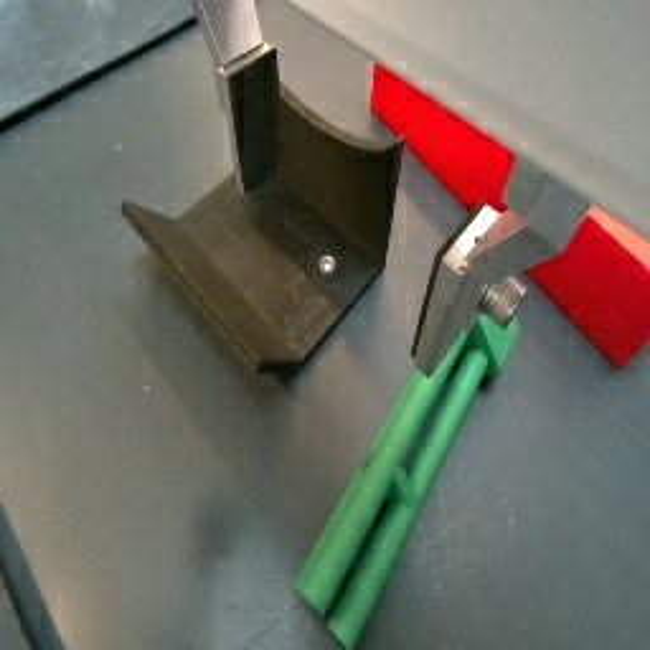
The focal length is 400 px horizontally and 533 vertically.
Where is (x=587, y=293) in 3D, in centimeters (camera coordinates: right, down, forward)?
(15.3, -1.3, 22.2)

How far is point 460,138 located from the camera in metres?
0.261

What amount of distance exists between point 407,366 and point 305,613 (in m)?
0.109

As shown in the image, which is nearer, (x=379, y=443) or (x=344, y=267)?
(x=379, y=443)

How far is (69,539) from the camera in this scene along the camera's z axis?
185 mm

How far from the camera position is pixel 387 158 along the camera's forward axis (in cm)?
20.1

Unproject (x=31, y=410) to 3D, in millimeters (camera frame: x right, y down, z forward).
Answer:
(-156, 35, 213)

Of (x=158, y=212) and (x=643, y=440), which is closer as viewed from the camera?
(x=643, y=440)

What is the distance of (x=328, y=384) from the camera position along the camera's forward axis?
0.722 feet

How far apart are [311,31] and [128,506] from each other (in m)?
0.352

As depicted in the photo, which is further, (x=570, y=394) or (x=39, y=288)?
(x=39, y=288)

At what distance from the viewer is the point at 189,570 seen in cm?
18.0

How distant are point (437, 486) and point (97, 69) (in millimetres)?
373

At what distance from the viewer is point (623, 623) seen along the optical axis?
0.558ft

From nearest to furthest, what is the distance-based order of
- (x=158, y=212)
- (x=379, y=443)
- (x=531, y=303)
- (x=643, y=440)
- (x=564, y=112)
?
(x=564, y=112), (x=379, y=443), (x=643, y=440), (x=531, y=303), (x=158, y=212)

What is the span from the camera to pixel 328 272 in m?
0.240

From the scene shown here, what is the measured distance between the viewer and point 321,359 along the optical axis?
227 millimetres

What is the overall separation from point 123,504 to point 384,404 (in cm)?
13.7

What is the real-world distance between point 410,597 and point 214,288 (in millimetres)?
150

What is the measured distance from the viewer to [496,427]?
209mm

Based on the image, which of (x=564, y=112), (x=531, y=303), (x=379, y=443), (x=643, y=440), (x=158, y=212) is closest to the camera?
(x=564, y=112)

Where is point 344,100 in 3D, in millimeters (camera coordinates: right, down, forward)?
(22, -143, 335)

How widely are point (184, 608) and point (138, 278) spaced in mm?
152
